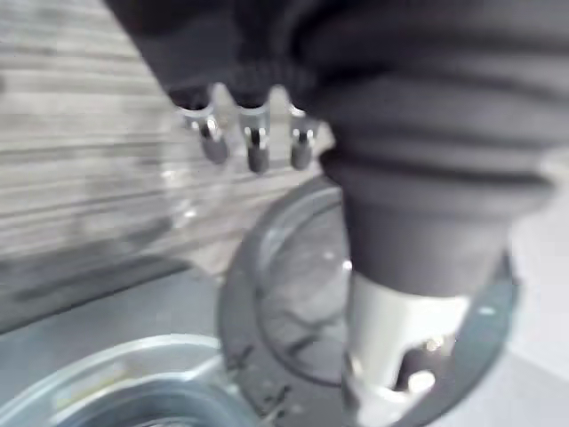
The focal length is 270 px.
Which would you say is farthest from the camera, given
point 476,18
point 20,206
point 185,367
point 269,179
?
point 269,179

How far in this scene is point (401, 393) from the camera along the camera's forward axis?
2.74 inches

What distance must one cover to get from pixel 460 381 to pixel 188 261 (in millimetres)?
627

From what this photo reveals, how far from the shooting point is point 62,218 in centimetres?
52.2

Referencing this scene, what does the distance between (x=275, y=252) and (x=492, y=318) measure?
297 millimetres

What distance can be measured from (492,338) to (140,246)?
0.675 meters

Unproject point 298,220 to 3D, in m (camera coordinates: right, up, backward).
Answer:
(0.010, 0.001, -0.445)

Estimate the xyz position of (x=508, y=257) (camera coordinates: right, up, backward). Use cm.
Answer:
(26.4, -4.6, -33.0)

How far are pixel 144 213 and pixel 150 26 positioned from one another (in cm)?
63.1

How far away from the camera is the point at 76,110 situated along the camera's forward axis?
48.3 cm

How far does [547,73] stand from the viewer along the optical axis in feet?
0.128

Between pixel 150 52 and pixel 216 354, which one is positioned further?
pixel 216 354

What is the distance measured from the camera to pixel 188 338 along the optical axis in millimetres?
472

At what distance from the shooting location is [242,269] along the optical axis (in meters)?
0.491

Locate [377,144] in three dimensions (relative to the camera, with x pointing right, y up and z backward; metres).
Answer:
(0.016, 0.014, -0.051)

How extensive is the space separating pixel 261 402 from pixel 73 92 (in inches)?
23.22

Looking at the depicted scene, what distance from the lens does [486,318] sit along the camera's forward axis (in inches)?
12.04

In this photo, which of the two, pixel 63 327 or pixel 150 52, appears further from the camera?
pixel 63 327

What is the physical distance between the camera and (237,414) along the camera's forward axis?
1.227ft

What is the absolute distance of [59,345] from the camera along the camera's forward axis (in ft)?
1.469

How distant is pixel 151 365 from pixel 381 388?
475 mm

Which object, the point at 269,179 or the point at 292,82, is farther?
the point at 269,179

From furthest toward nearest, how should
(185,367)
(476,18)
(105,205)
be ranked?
1. (105,205)
2. (185,367)
3. (476,18)
